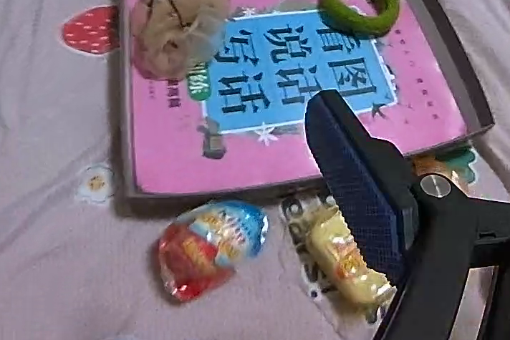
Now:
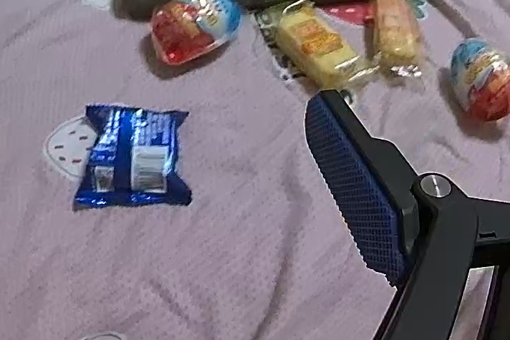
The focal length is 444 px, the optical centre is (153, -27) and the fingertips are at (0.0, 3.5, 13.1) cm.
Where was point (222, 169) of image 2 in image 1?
out of view
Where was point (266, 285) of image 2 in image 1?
out of view
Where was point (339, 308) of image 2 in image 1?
out of view
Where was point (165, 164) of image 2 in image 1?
out of view
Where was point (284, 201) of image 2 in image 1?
out of view
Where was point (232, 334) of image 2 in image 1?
out of view
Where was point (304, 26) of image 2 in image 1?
[340, 245]
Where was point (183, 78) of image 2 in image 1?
[197, 302]
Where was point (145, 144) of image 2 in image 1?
out of view
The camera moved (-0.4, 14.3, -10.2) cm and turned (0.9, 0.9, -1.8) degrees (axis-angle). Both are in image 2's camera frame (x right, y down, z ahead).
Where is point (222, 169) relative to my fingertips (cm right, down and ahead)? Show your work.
Match in image 1: out of view, so can't triangulate
Depth by eye ≈ 27.3 cm
Right of the camera ≈ 4.6 cm
Down from the camera ≈ 13.0 cm
From the fingertips = (right, down, depth) - fingertips = (4.6, 13.0, 27.3) - (0.0, 3.5, 13.1) = (4.6, 9.5, 14.2) cm
Would the fingertips close on that exact spot? no
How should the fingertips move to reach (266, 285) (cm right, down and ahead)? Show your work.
Match in image 1: out of view, so can't triangulate
Depth by eye ≈ 20.6 cm
Right of the camera ≈ 6.6 cm
Down from the camera ≈ 18.3 cm
From the fingertips = (right, down, depth) - fingertips = (6.6, 18.3, 20.6) - (0.0, 3.5, 13.1) = (6.6, 14.8, 7.5) cm
Would the fingertips close on that exact spot? no
